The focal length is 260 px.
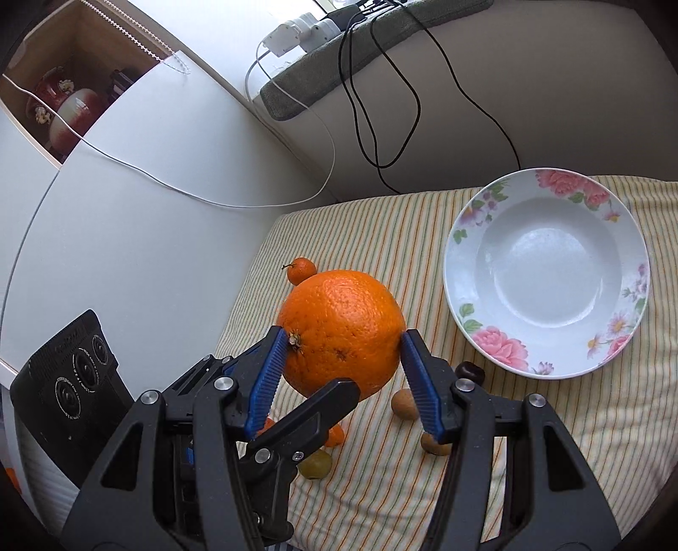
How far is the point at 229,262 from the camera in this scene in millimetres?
429

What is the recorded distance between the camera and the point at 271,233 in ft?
1.519

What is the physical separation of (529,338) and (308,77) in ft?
1.452

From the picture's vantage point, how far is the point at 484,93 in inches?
10.02

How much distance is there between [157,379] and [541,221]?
54.1 centimetres

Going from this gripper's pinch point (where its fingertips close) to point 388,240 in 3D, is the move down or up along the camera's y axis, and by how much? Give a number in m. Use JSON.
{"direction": "up", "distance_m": 0.068}

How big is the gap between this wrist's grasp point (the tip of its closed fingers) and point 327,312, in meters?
0.023

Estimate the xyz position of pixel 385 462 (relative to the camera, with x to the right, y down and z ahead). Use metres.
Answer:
(0.037, 0.158, 0.167)

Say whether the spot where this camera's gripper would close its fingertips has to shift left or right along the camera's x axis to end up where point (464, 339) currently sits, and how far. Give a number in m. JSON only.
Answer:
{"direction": "right", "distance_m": 0.099}

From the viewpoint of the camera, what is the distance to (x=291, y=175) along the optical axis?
0.525 m

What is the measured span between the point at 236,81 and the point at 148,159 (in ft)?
0.772

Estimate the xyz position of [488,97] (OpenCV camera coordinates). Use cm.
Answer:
(20.2, -23.5, 25.8)

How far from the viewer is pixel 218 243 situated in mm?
412

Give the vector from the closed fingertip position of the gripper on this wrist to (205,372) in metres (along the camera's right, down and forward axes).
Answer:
(-0.096, 0.036, 0.025)

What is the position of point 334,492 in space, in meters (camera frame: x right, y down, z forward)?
(-0.006, 0.200, 0.168)

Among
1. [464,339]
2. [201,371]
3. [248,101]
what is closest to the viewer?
[201,371]

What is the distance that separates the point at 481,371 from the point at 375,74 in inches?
14.84

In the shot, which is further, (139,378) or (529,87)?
(139,378)

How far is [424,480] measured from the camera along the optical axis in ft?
0.461

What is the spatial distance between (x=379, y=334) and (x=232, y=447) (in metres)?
0.077

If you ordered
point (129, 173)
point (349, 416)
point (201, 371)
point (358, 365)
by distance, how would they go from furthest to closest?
point (129, 173), point (349, 416), point (201, 371), point (358, 365)

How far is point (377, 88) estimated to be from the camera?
31.3 centimetres

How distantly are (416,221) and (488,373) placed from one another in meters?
0.178

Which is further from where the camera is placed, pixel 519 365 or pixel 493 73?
pixel 493 73

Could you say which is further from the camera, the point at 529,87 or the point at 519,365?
the point at 529,87

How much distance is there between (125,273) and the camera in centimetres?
28.9

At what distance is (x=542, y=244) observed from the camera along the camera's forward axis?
17.3cm
